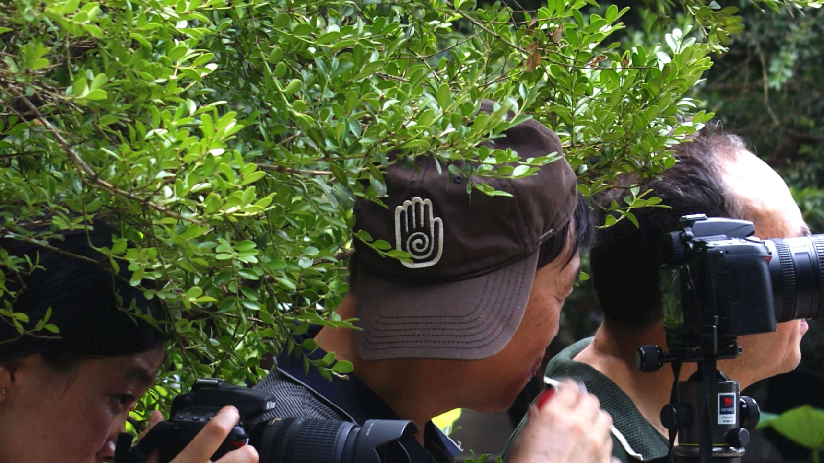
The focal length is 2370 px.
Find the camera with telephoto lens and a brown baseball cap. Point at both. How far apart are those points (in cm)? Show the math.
Camera with telephoto lens: pixel (296, 455), depth ≈ 202.2 cm
Brown baseball cap: pixel (457, 250), depth ≈ 216.1 cm
Gap across the image ≈ 23.5 cm
Depth gap = 216.1 − 202.2 = 13.9 cm
Total distance = √(gap across the image² + depth gap²) = √(23.5² + 13.9²) = 27.3 cm
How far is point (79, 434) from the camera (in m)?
2.106
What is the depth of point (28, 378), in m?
2.078
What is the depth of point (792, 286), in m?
2.392
